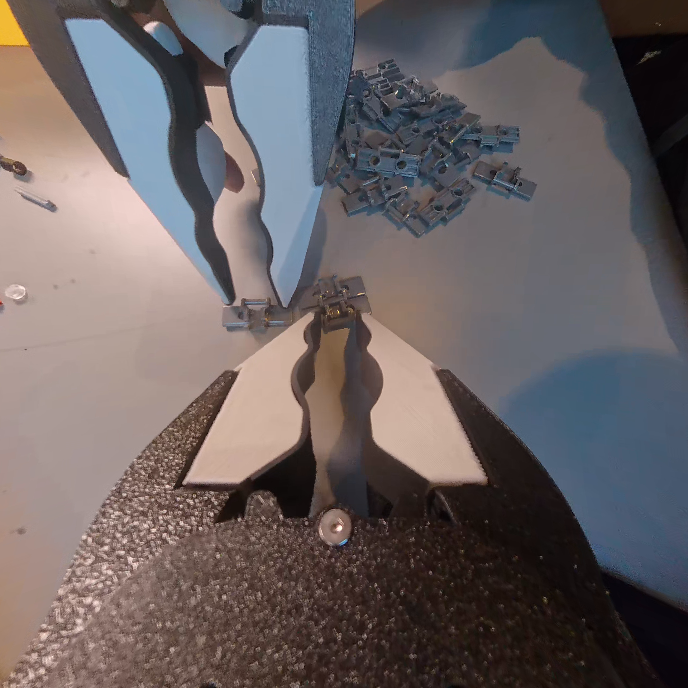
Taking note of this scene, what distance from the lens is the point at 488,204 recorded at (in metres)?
0.178

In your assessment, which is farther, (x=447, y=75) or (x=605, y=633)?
(x=447, y=75)

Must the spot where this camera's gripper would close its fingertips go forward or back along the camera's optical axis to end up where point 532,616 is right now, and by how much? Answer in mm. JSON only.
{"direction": "back", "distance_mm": 110}

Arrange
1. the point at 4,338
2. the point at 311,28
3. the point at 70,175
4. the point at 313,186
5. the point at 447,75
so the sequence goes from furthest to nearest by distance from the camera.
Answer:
the point at 447,75 → the point at 70,175 → the point at 4,338 → the point at 313,186 → the point at 311,28

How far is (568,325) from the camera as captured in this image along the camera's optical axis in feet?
0.531

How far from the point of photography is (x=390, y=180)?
0.572ft

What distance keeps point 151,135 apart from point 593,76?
0.284 meters

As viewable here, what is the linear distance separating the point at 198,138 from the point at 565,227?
20.5 cm

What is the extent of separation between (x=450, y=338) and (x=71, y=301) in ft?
0.695

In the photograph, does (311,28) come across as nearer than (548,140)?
Yes

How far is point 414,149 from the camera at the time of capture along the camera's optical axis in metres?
0.179

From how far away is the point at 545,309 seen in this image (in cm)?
16.4

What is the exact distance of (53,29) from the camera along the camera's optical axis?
0.083 m

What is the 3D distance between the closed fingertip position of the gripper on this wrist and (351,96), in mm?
149

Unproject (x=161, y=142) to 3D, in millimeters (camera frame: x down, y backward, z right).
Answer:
(-70, -100, -63)

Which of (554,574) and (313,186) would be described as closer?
(554,574)

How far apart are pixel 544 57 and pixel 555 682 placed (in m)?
0.318

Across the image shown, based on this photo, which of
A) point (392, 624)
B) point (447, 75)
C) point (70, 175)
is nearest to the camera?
point (392, 624)

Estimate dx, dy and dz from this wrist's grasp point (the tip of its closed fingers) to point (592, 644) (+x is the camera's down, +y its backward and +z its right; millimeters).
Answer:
(56, 113, 34)

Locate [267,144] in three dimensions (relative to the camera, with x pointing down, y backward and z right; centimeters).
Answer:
(-6.8, -9.9, -2.6)

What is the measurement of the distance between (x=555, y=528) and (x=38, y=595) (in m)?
0.207

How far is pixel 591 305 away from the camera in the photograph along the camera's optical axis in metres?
0.164

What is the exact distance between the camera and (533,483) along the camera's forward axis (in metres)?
0.064

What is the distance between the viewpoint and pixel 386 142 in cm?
18.1

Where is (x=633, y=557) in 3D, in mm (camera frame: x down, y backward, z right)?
(101, -136, 137)

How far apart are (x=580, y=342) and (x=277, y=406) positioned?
16.9cm

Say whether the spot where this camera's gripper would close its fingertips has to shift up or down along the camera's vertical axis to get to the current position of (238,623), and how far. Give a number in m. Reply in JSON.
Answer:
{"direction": "down", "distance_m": 0.054}
